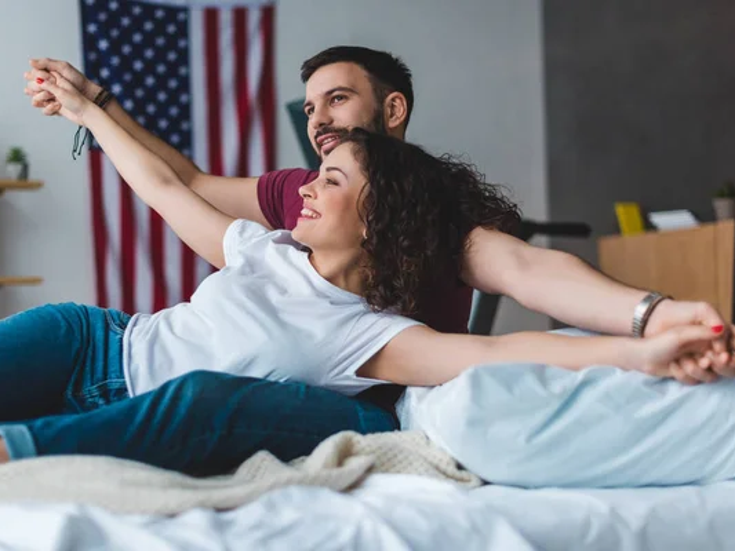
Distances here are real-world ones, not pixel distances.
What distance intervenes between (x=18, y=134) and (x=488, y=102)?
2507 mm

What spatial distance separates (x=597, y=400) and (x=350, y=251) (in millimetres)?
532

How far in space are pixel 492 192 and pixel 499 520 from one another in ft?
2.82

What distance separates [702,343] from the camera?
122cm

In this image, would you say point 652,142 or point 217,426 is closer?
point 217,426

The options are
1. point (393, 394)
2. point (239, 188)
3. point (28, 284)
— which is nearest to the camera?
point (393, 394)

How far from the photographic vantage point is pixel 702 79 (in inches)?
201

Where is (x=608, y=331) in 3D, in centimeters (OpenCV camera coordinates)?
(35, 8, 140)

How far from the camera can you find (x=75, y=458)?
1.05m

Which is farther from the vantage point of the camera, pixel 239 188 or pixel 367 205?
pixel 239 188

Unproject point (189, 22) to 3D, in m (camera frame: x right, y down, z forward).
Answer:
(-0.86, -1.22, 4.66)

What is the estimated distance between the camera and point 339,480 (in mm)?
1128

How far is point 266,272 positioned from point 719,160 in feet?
13.4

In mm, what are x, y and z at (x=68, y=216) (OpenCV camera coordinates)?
(-1399, -274, 4511)

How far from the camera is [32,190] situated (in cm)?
444

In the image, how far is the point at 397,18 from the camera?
525 cm

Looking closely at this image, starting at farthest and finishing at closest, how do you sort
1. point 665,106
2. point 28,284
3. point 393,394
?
point 665,106 > point 28,284 > point 393,394

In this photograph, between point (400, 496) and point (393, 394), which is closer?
point (400, 496)

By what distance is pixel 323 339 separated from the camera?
1458mm

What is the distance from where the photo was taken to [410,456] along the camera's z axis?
124cm

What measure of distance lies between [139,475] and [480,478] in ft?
1.48

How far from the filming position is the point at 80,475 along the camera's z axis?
1011 millimetres

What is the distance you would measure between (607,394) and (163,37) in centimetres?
383
